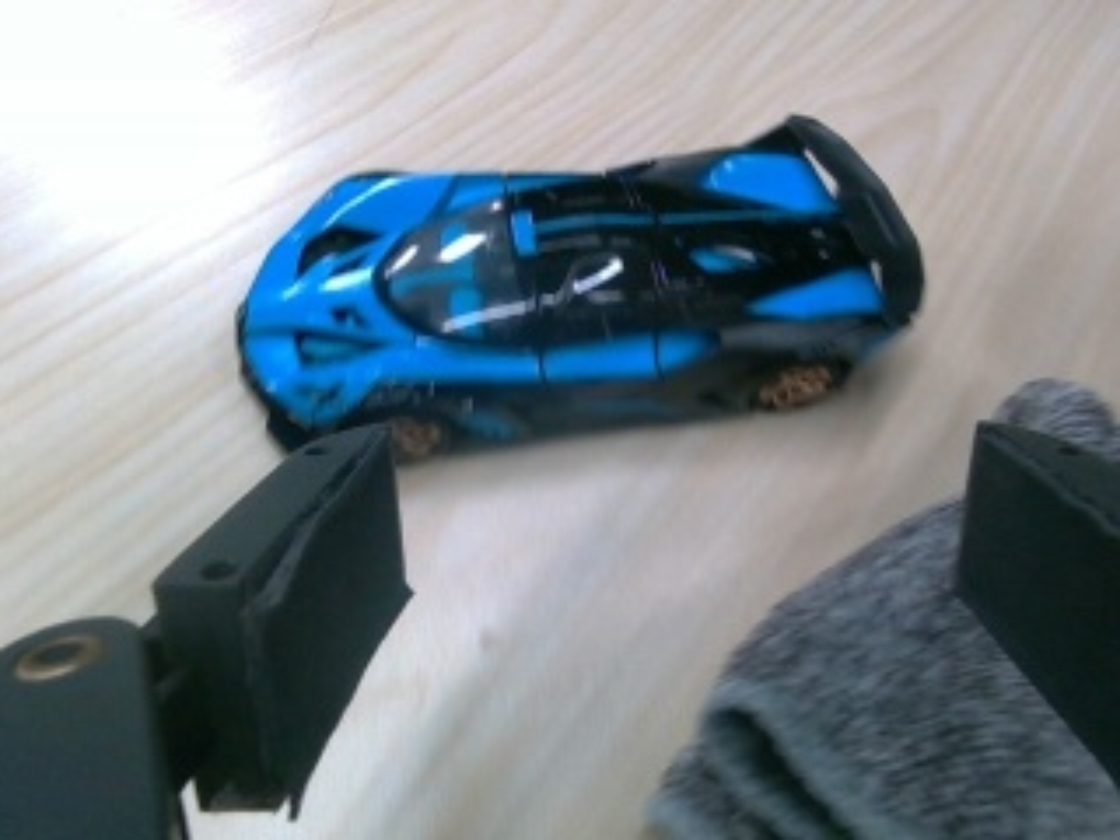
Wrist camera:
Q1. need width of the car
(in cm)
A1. 5.8 cm

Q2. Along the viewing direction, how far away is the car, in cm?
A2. 16.2 cm

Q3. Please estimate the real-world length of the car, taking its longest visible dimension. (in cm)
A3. 15.1 cm

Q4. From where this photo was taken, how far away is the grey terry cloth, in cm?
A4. 10.3 cm

